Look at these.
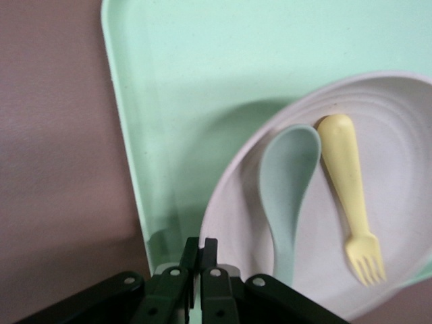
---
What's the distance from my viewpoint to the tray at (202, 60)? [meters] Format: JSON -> {"answer_m": 0.163}
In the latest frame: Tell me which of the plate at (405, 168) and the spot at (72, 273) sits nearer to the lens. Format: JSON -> {"answer": "spot at (72, 273)"}
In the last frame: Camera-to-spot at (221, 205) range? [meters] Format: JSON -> {"answer_m": 0.163}
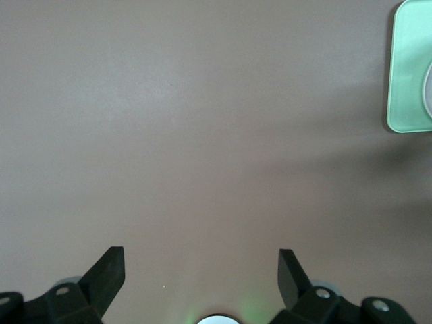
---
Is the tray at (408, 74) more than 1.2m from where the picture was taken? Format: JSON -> {"answer": false}
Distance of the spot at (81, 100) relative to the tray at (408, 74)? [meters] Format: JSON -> {"answer_m": 0.712}
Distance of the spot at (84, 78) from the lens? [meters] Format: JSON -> {"answer_m": 0.575}
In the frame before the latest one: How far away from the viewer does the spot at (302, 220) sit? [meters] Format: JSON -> {"answer_m": 0.194}
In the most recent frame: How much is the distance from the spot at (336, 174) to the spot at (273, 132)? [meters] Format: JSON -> {"answer_m": 0.177}
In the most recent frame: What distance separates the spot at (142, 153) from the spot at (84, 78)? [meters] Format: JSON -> {"answer_m": 0.209}
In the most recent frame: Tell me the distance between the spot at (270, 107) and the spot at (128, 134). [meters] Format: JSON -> {"answer_m": 0.327}
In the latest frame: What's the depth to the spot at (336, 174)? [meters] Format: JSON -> {"answer_m": 0.603}
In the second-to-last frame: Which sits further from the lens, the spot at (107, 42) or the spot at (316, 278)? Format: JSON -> {"answer": "spot at (316, 278)"}
